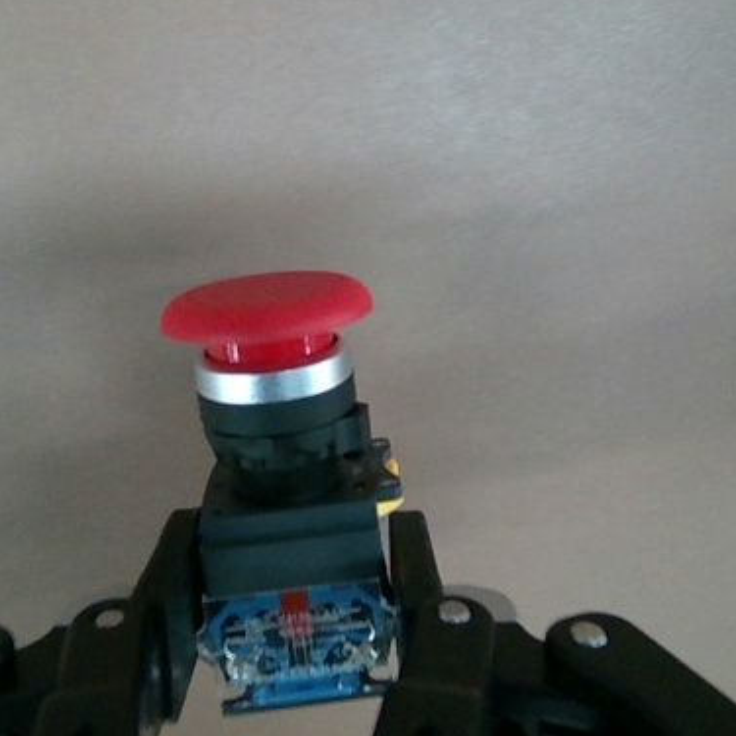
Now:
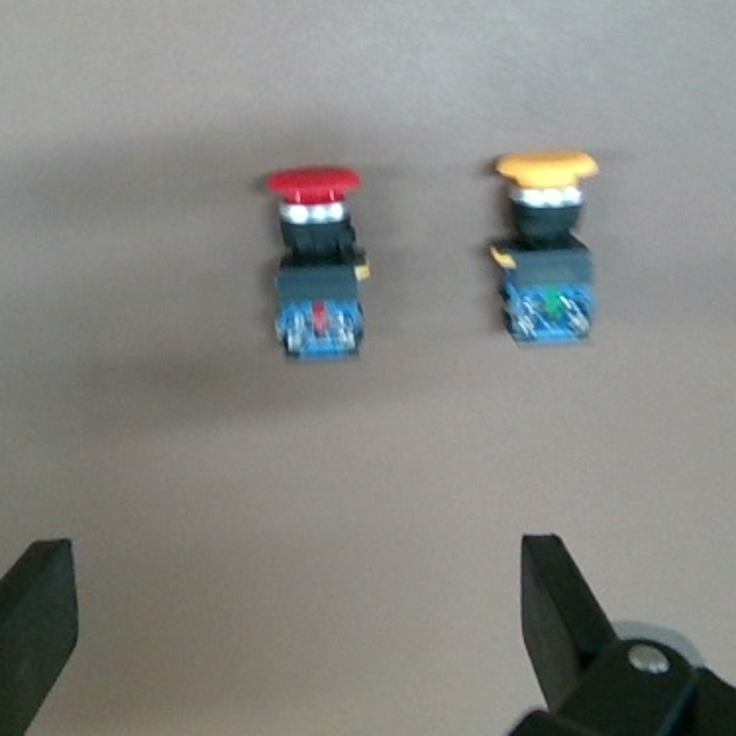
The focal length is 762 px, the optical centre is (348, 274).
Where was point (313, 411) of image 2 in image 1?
[603, 584]
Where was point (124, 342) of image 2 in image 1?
hidden
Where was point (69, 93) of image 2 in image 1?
[213, 138]
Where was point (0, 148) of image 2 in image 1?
[109, 233]
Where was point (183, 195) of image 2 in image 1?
[395, 278]
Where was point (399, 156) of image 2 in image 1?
[718, 187]
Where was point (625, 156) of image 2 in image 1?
out of view
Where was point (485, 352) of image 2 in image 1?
out of view
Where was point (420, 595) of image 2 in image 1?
out of view
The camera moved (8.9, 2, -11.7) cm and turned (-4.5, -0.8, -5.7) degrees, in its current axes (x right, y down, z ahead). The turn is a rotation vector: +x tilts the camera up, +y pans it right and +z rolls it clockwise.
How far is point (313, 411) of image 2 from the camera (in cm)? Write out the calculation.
Match in image 1: (603, 584)
Lens distortion: small
With the camera's turn undone = (603, 584) rotated by (4.5, 0.8, 5.7) degrees = (579, 541)
Parallax in x = 579 − 313 = 266 px
Pixels from centre = 579 − 348 = 231 px
Depth = (focal length × move right − pixels from centre × move ahead) ÷ parallax = (762 × 8.9 − 231 × (-11.7)) ÷ 266 = (6781.8 − (-2702.7)) ÷ 266 = 9484.5 ÷ 266 = 35.7 cm
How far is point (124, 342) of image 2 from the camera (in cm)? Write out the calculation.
Match in image 1: hidden, so can't triangulate
Estimated depth ≈ 34.6 cm
